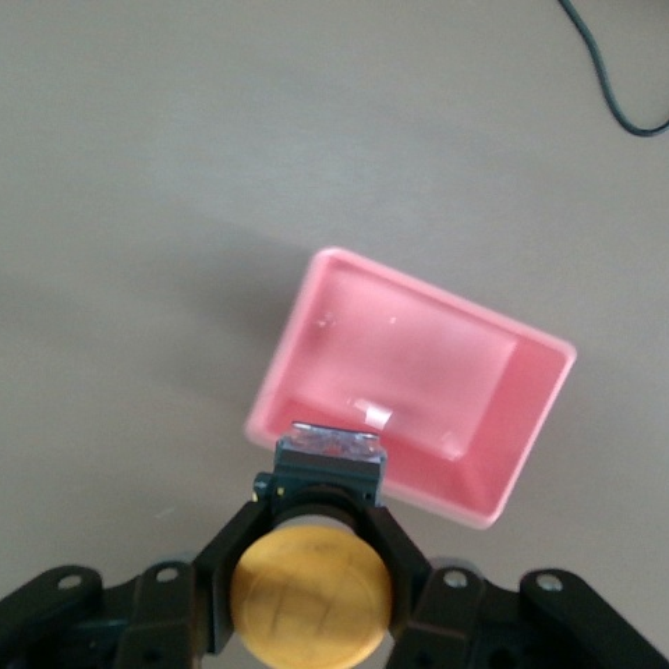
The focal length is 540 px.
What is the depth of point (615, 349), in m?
0.351
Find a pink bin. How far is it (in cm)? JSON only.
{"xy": [385, 354], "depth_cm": 34.8}
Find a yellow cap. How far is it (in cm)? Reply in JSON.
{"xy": [311, 598], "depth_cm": 12.1}
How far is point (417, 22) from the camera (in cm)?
31.7
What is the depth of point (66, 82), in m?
0.320
